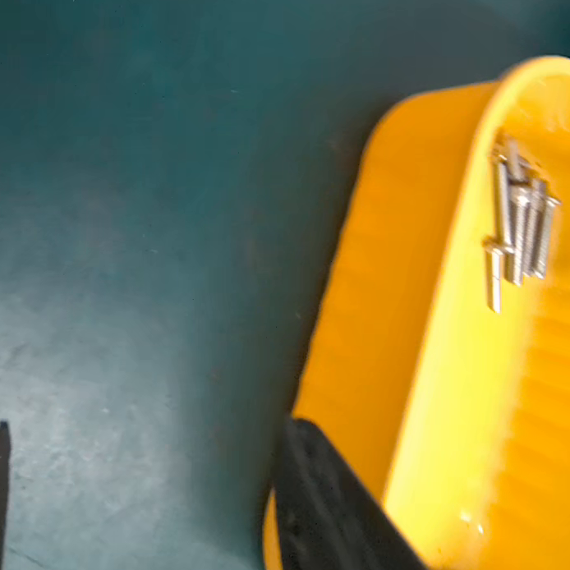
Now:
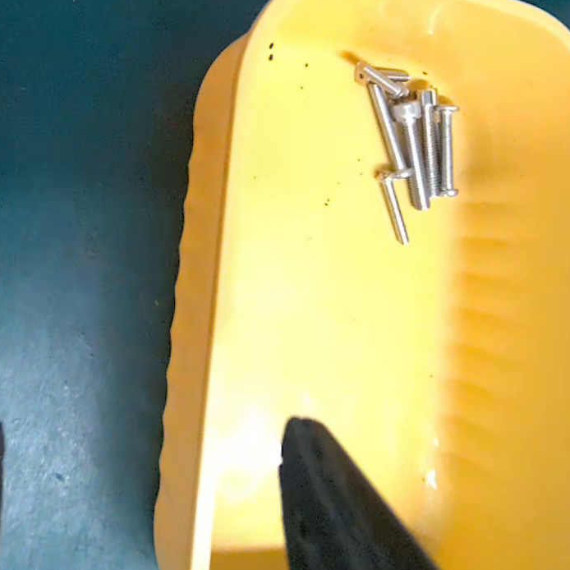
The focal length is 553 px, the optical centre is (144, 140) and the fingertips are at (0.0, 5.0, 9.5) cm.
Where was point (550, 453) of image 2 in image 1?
out of view
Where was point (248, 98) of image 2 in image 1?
[484, 156]
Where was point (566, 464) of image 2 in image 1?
out of view
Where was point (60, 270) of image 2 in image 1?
[230, 266]
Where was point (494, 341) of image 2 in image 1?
[556, 414]
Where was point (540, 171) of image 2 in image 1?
out of view
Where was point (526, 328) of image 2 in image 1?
out of view
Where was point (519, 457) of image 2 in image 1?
[566, 521]
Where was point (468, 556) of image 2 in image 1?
out of view
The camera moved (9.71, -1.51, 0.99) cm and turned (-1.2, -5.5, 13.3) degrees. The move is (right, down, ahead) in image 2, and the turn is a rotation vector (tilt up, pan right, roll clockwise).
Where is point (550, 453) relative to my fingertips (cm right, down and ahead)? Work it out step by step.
In image 1: out of view, so can't triangulate
Depth ≈ 21.3 cm
Right of the camera ≈ 15.7 cm
Down from the camera ≈ 11.3 cm
From the fingertips = (right, down, depth) - fingertips = (15.7, 11.3, 21.3) - (0.0, 5.0, 9.5) = (15.7, 6.3, 11.8) cm
Would the fingertips close on that exact spot? no
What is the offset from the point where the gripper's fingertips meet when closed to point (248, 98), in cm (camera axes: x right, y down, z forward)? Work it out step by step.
In image 1: (484, 156)
Lens distortion: small
Without the rotation = (484, 156) rotated by (1.2, 5.5, -13.3) degrees = (555, 55)
Parallax in x = 555 - 248 = 307 px
Pixels from centre = 555 - 144 = 411 px
Depth = (focal length * move right - pixels from centre * move ahead) / parallax = (553 * 9.71 - 411 * 0.99) / 307 = (5369.63 - 406.89) / 307 = 4962.74 / 307 = 16.2 cm
Right of the camera = (x - centre x) * depth / focal length = (248 - 144) * 16.2 / 553 = 3.0 cm
Down from the camera = (y - centre y) * depth / focal length = (98 - 140) * 16.2 / 553 = -1.2 cm
From the fingertips = (right, down, depth) - fingertips = (3.0, -1.2, 16.2) - (0.0, 5.0, 9.5) = (3.0, -6.2, 6.7) cm
Would the fingertips close on that exact spot? no
